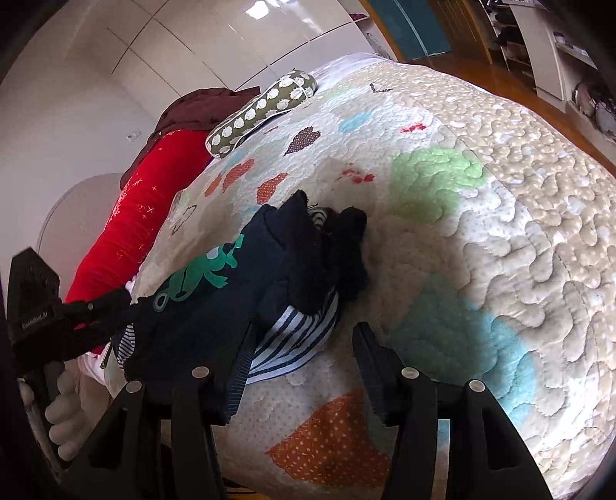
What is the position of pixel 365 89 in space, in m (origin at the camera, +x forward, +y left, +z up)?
(0.332, -0.112, 0.318)

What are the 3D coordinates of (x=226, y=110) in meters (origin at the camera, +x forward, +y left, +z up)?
(0.796, 0.321, 0.645)

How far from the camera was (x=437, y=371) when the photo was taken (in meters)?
0.087

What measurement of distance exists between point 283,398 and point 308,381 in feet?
0.069

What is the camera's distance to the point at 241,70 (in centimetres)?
151.0

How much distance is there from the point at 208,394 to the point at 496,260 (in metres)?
0.143

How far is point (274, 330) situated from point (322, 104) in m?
0.499

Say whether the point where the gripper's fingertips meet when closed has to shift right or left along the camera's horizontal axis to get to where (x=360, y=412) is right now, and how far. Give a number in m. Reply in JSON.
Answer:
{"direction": "right", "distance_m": 0.027}

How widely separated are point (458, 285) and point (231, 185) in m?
0.418

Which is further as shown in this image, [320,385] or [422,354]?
[320,385]

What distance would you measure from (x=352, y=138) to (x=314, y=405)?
266 millimetres

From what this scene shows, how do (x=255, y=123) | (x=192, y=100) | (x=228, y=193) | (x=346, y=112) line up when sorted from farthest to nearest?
(x=192, y=100) → (x=255, y=123) → (x=228, y=193) → (x=346, y=112)

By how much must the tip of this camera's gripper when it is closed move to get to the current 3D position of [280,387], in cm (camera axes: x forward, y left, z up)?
(0.3, 1.6, -3.9)

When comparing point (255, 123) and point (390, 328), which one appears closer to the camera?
point (390, 328)

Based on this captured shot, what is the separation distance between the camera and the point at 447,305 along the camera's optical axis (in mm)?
100

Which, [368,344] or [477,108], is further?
[477,108]

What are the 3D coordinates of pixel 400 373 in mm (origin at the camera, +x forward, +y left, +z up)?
(72, -34, -38)

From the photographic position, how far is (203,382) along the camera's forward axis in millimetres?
66

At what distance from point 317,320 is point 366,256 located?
0.056 m

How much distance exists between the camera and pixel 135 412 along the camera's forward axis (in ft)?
0.155

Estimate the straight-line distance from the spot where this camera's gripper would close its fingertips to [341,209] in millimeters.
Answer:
106

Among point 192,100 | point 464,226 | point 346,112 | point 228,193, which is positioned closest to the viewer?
point 464,226

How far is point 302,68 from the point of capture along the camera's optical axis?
1491 millimetres

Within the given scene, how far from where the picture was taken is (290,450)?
0.108 metres

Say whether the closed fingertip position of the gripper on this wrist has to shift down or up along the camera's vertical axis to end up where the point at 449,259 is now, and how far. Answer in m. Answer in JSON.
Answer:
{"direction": "up", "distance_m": 0.040}

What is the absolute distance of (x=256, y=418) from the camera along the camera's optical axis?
0.427 feet

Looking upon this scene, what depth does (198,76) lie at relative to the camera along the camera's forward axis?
151.5 centimetres
